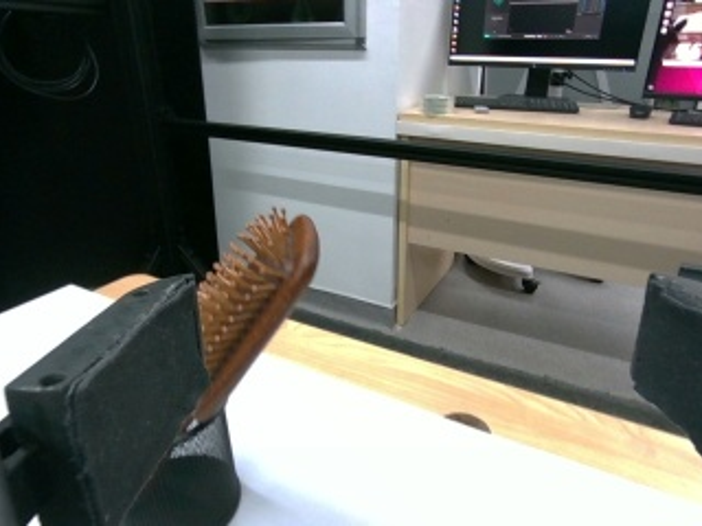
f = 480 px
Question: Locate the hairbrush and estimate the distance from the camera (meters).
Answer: (257, 294), 0.25 metres

